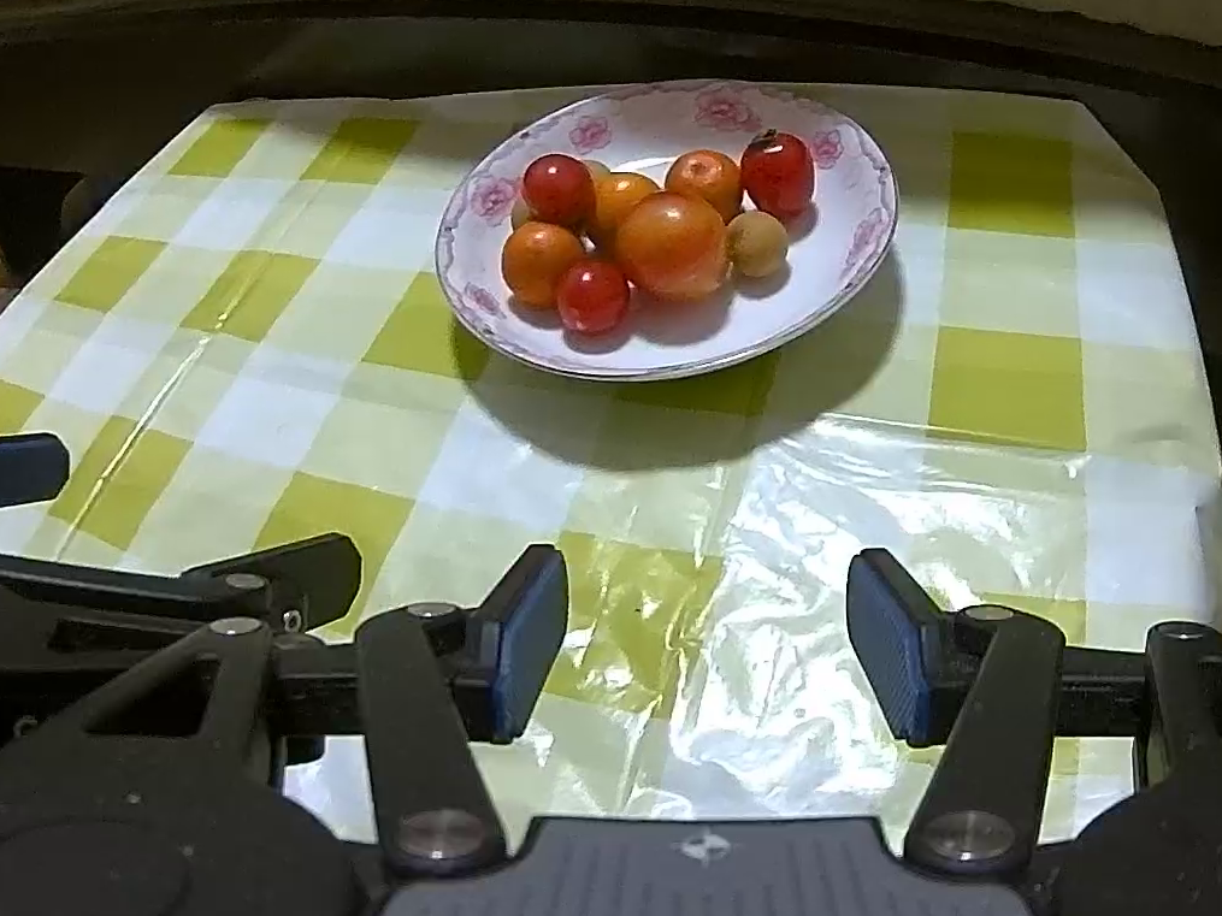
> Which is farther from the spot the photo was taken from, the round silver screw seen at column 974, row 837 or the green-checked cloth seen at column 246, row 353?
the green-checked cloth
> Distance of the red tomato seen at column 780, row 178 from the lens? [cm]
34.7 centimetres
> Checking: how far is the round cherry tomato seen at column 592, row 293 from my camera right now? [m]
0.320 metres
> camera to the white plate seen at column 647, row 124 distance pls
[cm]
40.3 centimetres
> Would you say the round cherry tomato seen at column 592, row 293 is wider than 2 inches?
no
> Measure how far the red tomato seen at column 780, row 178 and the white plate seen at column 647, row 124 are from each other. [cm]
8.7 centimetres
